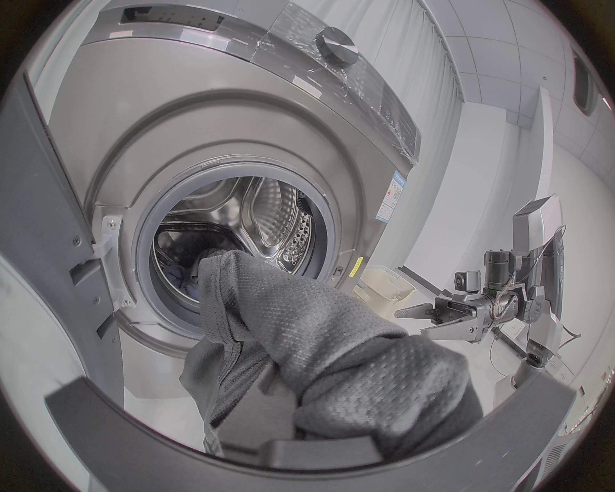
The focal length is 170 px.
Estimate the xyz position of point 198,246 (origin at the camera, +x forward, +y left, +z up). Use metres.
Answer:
(0.442, 0.320, -0.001)

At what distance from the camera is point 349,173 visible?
24.9cm

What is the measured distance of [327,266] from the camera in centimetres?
33.2

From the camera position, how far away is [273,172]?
186 mm

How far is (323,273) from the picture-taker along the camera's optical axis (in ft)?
1.10

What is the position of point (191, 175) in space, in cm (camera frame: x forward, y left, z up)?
(14.3, 11.8, 7.3)

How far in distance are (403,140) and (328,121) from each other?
18.2cm

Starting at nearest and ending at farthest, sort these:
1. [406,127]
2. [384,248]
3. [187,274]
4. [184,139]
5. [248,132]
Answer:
[184,139] < [248,132] < [406,127] < [187,274] < [384,248]

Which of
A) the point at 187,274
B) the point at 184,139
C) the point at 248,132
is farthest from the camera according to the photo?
the point at 187,274

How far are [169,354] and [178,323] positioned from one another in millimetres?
88

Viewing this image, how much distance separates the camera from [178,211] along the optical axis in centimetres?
37.5

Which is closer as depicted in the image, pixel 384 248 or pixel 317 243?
pixel 317 243

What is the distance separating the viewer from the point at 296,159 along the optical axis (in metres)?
0.20

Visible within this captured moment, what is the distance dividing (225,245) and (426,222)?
2343 mm

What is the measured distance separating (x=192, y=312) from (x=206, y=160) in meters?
0.27

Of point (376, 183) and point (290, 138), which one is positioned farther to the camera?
point (376, 183)

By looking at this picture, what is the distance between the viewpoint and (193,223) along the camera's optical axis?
0.41 metres

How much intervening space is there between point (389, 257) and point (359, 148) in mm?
1772

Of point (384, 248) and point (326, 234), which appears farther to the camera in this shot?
point (384, 248)

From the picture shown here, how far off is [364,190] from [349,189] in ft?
0.12

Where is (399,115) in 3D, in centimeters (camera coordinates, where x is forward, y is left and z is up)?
(23.4, -17.5, 24.4)

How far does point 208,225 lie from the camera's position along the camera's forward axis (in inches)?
16.98

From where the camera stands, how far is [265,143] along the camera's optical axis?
171 millimetres
